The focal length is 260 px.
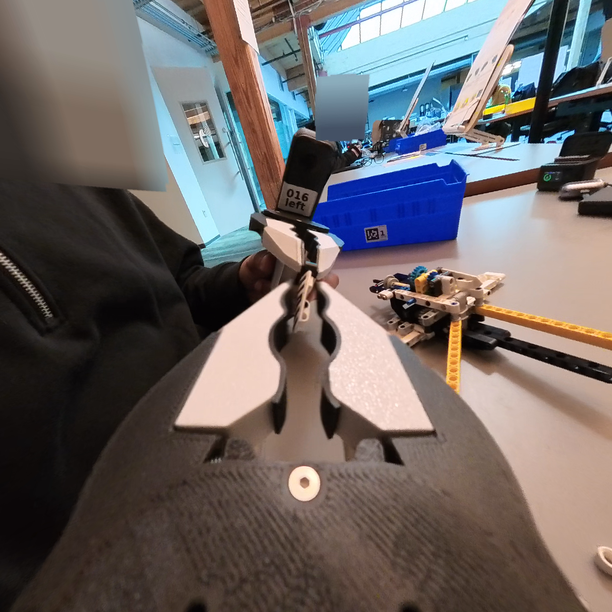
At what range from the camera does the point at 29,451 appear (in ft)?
0.481

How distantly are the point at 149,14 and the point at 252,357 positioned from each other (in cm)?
538.2

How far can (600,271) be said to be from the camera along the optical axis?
0.281 metres

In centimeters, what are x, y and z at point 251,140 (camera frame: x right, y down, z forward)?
(-36.2, -109.6, 170.0)

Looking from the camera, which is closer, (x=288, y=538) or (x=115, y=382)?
(x=288, y=538)

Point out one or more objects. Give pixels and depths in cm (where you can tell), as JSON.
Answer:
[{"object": "blue bin", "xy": [397, 205], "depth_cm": 43.3}, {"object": "grey worktop", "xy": [496, 430]}, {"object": "half-built toy car", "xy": [440, 298], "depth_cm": 23.4}]

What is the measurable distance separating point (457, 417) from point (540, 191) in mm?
712

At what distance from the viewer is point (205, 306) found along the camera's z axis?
0.358 m

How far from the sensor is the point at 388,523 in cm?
4.5

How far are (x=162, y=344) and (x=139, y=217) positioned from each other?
0.158 meters

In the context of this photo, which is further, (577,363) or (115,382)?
(115,382)

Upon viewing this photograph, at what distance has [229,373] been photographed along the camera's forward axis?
7.8 centimetres

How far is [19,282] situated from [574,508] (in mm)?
347

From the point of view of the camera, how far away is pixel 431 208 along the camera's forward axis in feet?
1.378

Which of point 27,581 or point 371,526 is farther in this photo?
point 27,581

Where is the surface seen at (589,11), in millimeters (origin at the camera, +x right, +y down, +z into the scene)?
(4373, -4551, 3965)

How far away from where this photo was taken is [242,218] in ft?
16.234

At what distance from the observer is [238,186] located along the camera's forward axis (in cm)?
481.3
